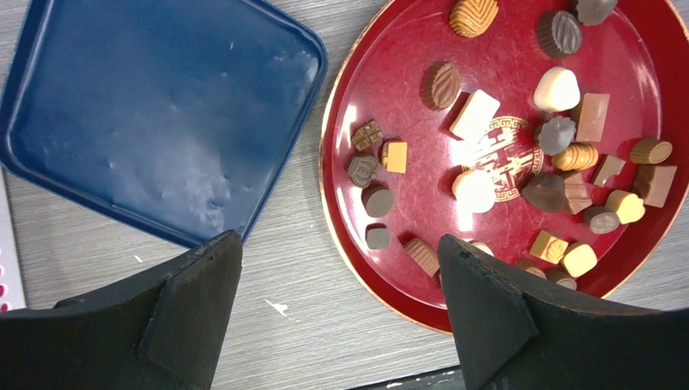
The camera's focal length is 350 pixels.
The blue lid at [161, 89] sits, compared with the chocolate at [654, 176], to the left in the photo.
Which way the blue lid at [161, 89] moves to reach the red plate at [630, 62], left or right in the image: right.
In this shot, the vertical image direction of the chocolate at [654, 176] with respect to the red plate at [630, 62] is down.
